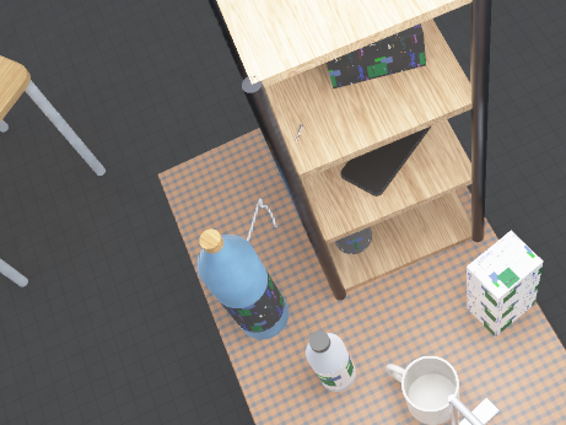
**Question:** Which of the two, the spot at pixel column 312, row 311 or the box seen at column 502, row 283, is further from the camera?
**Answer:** the spot at pixel column 312, row 311

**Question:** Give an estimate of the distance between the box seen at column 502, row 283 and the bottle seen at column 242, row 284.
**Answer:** 0.37 m

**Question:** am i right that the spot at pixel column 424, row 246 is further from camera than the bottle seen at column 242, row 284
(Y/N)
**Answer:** Y

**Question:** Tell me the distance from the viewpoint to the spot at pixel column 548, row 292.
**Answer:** 1.89 m

